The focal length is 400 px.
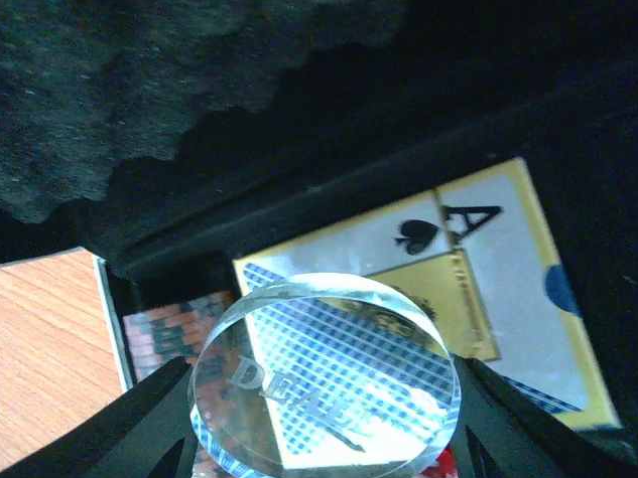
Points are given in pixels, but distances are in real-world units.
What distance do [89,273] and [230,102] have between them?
154 mm

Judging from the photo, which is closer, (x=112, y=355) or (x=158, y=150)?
(x=158, y=150)

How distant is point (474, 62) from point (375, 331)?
6.2cm

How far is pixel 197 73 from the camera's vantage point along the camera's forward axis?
76 mm

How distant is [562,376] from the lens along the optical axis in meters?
0.091

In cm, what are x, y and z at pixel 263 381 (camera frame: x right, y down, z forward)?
(-1.3, 3.4, 9.2)

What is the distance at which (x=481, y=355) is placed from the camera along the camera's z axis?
9.8 cm

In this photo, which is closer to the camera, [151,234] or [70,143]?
[70,143]

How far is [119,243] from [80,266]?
0.092 meters

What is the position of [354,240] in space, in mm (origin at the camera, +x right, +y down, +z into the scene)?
(10, 0, 112)

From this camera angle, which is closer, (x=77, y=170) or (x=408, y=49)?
(x=408, y=49)

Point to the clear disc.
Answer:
[319, 370]

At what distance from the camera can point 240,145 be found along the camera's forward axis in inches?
4.22

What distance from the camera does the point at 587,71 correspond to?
80 millimetres

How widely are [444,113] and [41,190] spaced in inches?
4.42

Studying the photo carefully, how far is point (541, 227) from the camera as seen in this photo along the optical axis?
0.301 ft

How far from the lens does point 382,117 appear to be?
9.3 centimetres

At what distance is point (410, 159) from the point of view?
9.6 cm
